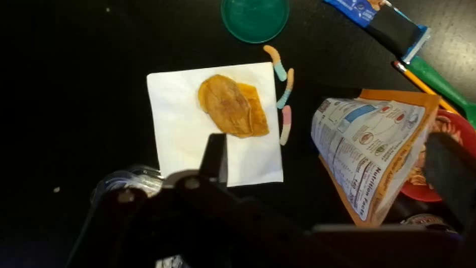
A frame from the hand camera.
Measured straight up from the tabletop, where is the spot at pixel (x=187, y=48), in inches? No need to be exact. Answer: Roughly 0 in.
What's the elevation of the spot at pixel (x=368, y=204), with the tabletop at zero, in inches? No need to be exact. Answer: Roughly 7 in.
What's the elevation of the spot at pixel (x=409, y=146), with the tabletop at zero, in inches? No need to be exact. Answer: Roughly 8 in.
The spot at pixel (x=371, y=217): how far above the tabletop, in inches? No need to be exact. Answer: Roughly 7 in.
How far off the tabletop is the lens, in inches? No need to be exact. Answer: Roughly 20 in.
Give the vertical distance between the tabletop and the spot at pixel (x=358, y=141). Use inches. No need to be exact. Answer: Roughly 5 in.
